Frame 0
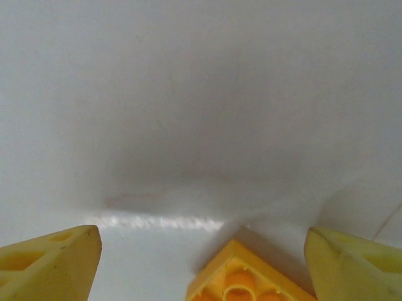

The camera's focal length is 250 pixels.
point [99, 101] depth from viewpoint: 0.094 meters
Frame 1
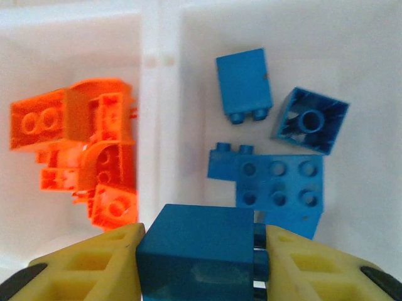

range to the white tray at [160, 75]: 0.122 meters
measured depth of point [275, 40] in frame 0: 0.081 meters
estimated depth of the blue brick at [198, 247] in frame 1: 0.077 meters
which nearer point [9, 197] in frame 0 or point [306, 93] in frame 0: point [306, 93] in frame 0
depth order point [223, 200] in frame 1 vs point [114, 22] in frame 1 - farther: point [223, 200] in frame 1
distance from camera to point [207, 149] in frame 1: 0.193 meters
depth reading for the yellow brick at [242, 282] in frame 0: 0.097 meters
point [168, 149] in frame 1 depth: 0.121 meters
